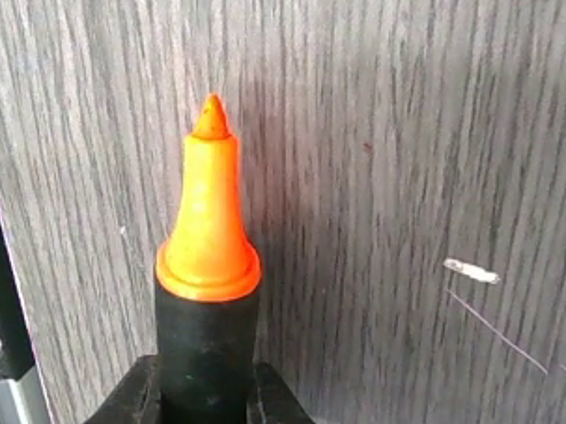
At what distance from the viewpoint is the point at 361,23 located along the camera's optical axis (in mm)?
109

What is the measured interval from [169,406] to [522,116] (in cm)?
6.8

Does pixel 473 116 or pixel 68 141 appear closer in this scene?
pixel 473 116

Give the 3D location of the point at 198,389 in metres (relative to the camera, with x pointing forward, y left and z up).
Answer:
(0.110, 0.013, -0.027)

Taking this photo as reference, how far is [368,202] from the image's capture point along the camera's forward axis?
121 mm

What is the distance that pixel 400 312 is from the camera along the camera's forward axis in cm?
12.9

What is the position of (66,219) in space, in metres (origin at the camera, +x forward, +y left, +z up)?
(0.146, 0.044, -0.002)

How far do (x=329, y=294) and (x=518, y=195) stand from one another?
1.46 inches

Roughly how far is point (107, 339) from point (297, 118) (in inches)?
2.79

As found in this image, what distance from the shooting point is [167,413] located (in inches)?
4.56

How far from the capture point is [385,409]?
141 millimetres

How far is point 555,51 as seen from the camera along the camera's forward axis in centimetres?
10.2

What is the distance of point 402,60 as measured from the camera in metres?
0.109

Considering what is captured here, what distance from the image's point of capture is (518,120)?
4.24 inches

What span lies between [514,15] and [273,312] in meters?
0.066

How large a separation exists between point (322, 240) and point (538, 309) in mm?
37

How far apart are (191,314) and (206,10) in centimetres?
4.7

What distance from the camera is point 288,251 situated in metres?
0.131

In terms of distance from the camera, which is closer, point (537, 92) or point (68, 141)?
point (537, 92)

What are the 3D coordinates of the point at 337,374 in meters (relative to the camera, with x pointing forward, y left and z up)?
(0.140, -0.010, -0.031)

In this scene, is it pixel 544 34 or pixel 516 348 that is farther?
pixel 516 348
